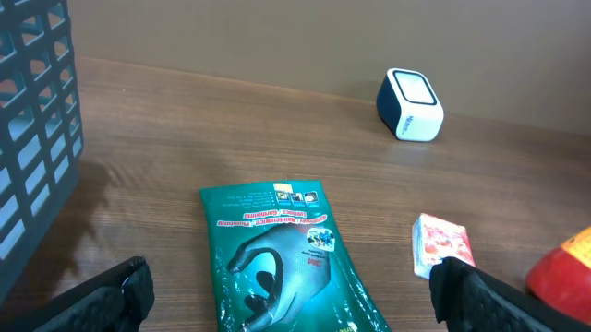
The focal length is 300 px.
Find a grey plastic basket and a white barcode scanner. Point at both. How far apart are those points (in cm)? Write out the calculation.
Grey plastic basket: pixel (42, 142), depth ≈ 21.3 cm
White barcode scanner: pixel (409, 106), depth ≈ 50.6 cm
Gap in the image plane ≈ 38.3 cm
Depth gap = 50.6 - 21.3 = 29.3 cm
Total distance = √(gap in the image plane² + depth gap²) = √(38.3² + 29.3²) = 48.2 cm
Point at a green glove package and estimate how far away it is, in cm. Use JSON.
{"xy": [288, 287], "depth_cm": 24.4}
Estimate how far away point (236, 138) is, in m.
0.432
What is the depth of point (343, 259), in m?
0.281
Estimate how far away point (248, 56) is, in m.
0.569
